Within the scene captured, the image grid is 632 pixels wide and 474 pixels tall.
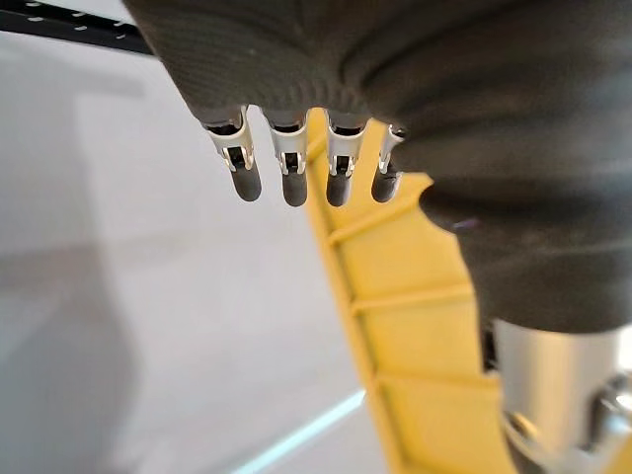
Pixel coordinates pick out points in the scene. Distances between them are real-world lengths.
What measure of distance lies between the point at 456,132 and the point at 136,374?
0.77m

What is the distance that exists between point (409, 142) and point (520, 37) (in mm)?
23

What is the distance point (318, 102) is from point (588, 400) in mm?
89

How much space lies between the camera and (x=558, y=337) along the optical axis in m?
0.06

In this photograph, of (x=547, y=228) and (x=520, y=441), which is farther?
(x=520, y=441)

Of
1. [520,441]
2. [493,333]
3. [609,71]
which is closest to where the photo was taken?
[609,71]

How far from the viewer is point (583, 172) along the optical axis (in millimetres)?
48

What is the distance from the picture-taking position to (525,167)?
0.162 feet

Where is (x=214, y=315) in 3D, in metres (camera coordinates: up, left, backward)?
(-0.169, 0.272, -0.738)

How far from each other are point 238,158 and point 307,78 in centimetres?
8.3

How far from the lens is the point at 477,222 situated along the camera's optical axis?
2.40 inches

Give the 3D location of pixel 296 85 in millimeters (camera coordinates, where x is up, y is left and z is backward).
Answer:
(34, 6, -64)

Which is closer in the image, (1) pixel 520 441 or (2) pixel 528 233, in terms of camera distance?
(2) pixel 528 233

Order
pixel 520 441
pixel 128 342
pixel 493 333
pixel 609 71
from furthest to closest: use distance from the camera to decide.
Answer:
pixel 128 342
pixel 520 441
pixel 493 333
pixel 609 71

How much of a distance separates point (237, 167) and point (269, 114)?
3.0 centimetres

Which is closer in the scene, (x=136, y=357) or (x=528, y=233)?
(x=528, y=233)

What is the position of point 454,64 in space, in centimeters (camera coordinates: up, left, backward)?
(2.7, -1.9, -4.5)

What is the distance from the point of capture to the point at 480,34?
4.0 cm

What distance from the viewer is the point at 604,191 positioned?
50 millimetres

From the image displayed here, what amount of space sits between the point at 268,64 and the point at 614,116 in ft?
0.20

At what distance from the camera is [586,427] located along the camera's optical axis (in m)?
0.07

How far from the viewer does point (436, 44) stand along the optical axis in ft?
0.14

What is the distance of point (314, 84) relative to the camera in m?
0.06
